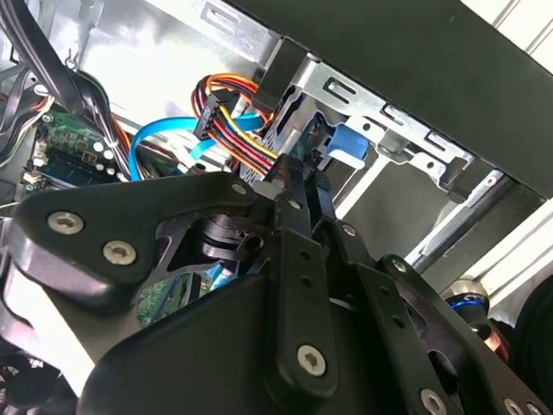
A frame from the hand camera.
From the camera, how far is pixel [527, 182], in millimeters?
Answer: About 147 mm.
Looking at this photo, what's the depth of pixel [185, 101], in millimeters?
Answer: About 297 mm.
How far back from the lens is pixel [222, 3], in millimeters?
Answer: About 109 mm.
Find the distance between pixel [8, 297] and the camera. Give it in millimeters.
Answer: About 72 mm.
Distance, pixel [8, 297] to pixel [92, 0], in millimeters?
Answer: About 195 mm.
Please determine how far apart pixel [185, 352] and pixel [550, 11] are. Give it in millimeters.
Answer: About 358 mm.
